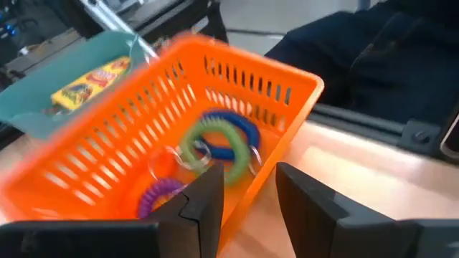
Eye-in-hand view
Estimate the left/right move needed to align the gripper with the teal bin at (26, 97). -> 24.6 centimeters left
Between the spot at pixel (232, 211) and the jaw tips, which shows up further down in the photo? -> The spot at pixel (232, 211)
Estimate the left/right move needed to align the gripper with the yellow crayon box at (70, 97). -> 19.2 centimeters left
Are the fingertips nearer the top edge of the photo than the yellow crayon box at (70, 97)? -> No
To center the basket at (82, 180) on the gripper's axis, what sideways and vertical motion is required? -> 10.8 centimeters left, 2.7 centimeters down
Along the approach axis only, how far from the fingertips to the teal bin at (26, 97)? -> Roughly 16.4 centimeters
